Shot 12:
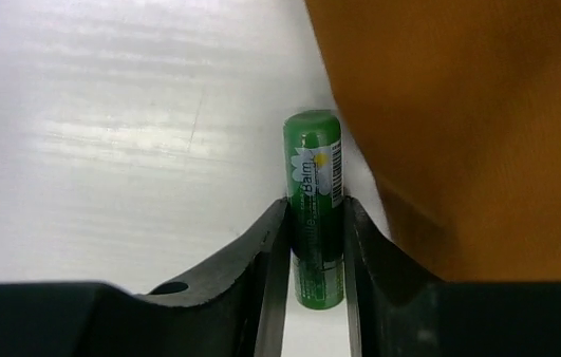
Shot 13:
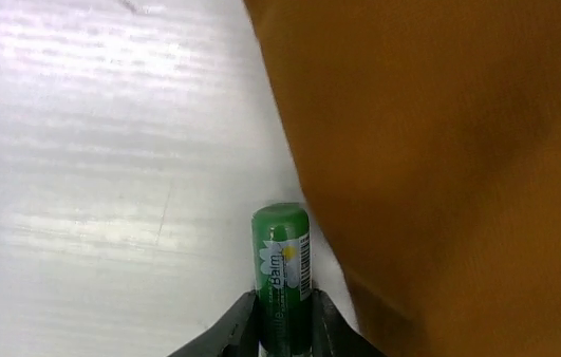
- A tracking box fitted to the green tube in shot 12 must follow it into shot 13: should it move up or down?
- Down
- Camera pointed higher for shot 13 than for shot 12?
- Yes
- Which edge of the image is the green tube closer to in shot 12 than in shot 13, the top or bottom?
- Top
